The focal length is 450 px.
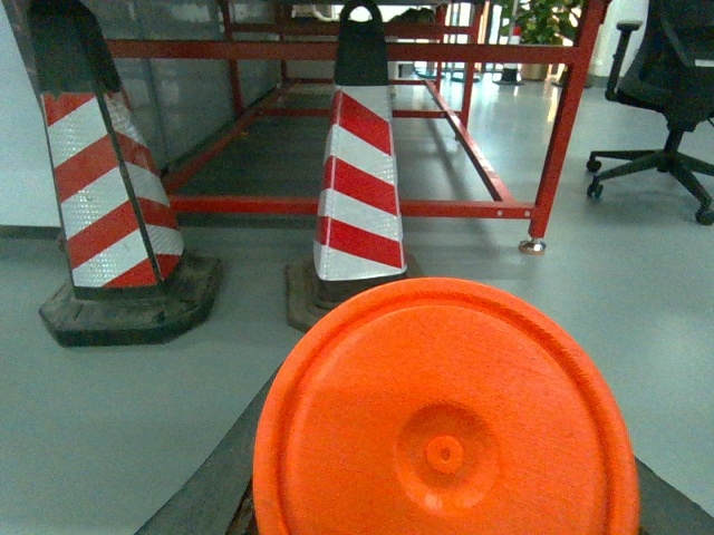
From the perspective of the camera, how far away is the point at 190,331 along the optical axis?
1.021 meters

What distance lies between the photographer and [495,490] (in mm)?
61

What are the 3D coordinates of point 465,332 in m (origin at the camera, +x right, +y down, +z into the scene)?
(0.014, 0.008, 0.063)

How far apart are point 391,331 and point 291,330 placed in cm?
98.7

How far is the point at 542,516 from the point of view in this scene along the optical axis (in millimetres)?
60

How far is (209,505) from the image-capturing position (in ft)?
0.202

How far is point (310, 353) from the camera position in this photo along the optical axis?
0.065 m

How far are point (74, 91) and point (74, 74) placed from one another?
3.1 cm

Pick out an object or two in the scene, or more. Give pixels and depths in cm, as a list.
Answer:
- capacitor [446,412]: 6.2 cm

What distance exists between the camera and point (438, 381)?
2.47 inches

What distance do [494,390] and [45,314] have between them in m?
1.153

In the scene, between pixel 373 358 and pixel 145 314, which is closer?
pixel 373 358

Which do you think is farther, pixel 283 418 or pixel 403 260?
pixel 403 260

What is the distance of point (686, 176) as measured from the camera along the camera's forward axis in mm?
1659

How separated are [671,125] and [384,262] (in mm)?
1282

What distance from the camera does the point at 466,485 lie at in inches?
2.42

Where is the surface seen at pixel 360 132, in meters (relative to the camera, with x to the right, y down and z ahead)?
(-0.008, -0.295, 0.908)

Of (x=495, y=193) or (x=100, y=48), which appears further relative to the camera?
(x=495, y=193)
